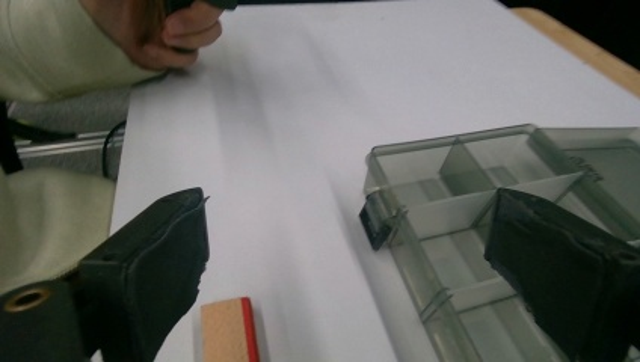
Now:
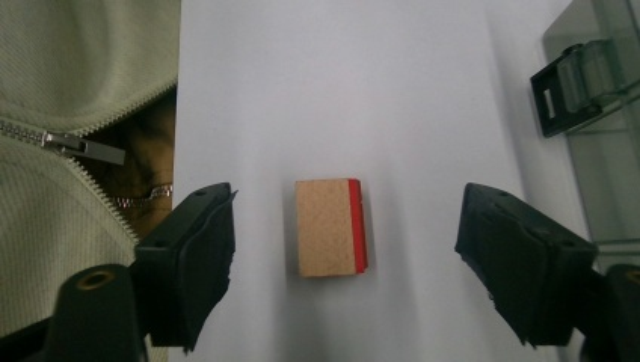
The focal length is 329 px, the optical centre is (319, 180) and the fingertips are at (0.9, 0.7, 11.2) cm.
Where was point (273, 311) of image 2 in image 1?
out of view
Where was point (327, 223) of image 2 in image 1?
[226, 333]
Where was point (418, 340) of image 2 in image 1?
out of view
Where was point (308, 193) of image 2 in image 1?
[211, 313]
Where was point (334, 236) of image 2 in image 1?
[231, 342]
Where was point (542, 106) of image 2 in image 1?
[368, 230]
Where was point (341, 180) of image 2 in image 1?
[236, 299]
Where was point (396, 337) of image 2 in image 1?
out of view
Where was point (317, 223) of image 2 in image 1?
[218, 335]
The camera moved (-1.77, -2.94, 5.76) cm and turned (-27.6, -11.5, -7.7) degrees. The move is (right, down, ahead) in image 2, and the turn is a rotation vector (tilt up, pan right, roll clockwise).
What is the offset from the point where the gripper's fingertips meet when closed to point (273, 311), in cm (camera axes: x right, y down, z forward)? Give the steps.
In image 1: out of view, so can't triangulate
Depth ≈ 12.9 cm
Right of the camera = (x − centre x) × depth / focal length = (273 − 319) × 12.9 / 329 = -1.8 cm
Down from the camera = (y − centre y) × depth / focal length = (311 − 180) × 12.9 / 329 = 5.1 cm
From the fingertips = (right, down, depth) − fingertips = (-1.8, 5.1, 12.9) − (0.9, 0.7, 11.2) = (-2.7, 4.4, 1.7) cm
Between the fingers? no
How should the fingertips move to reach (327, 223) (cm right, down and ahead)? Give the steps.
In image 1: (226, 333)
Lens distortion: small
Without the rotation = (226, 333) rotated by (27.6, 11.5, 7.7) degrees = (293, 155)
Disparity in y = 155 − 223 = -68 px
Pixels from centre = 155 − 180 = -25 px
Depth = (focal length × move down − pixels from centre × move ahead) / disparity = (329 × (-2.94) − (-25) × 5.76) / (-68) = (-967.26 − (-144)) / (-68) = -823.26 / (-68) = 12.1 cm
Right of the camera = (x − centre x) × depth / focal length = (327 − 319) × 12.1 / 329 = 0.3 cm
Down from the camera = (y − centre y) × depth / focal length = (223 − 180) × 12.1 / 329 = 1.6 cm
From the fingertips = (right, down, depth) − fingertips = (0.3, 1.6, 12.1) − (0.9, 0.7, 11.2) = (-0.6, 0.9, 0.9) cm
Between the fingers? maybe
